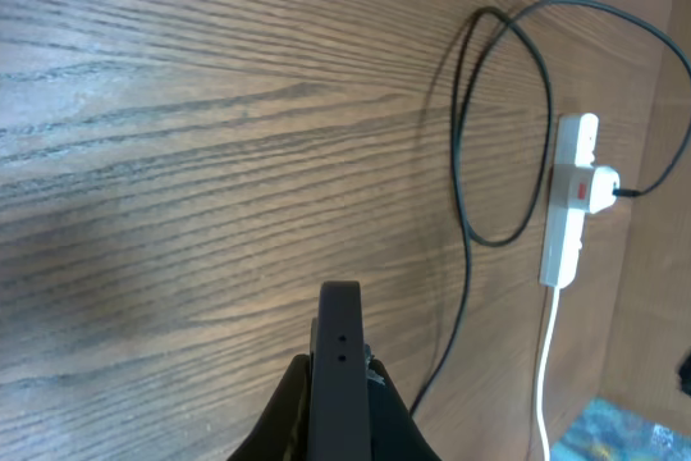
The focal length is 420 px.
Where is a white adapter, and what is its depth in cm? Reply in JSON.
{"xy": [584, 183], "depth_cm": 45.0}
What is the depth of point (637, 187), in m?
0.77
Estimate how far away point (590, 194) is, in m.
0.45
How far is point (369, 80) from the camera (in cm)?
26.3
